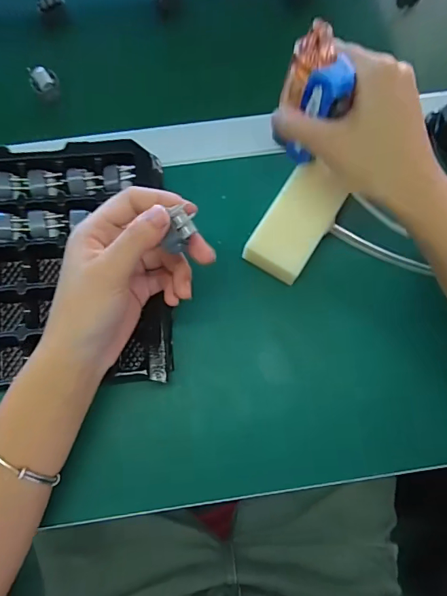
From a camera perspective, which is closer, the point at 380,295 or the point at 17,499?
the point at 17,499

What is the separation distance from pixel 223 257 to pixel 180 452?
0.558 ft

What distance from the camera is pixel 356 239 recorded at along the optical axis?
1.242 ft

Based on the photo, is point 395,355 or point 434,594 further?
point 434,594

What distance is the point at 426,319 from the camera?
1.149 feet

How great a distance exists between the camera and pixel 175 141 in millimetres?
409

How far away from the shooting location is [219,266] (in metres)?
0.380

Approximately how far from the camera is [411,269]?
355mm

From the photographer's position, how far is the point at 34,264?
0.355 m

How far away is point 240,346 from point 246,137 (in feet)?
0.644

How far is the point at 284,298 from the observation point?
369 mm

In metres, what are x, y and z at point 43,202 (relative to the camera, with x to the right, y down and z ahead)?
(-0.153, -0.080, 0.358)

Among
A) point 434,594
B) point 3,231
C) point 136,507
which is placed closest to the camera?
point 136,507

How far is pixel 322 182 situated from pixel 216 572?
0.398 metres

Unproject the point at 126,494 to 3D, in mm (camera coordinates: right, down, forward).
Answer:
(-75, 152, 316)

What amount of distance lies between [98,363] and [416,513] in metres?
1.035

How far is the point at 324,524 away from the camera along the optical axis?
0.446m

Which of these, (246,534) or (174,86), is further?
(174,86)

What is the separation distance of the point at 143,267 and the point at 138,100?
27.5 cm

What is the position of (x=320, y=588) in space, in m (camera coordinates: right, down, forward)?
(0.098, 0.295, 0.419)

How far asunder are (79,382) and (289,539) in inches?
12.28

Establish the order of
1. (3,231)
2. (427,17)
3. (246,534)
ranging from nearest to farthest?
(3,231), (246,534), (427,17)

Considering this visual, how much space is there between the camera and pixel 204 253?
29.2 cm
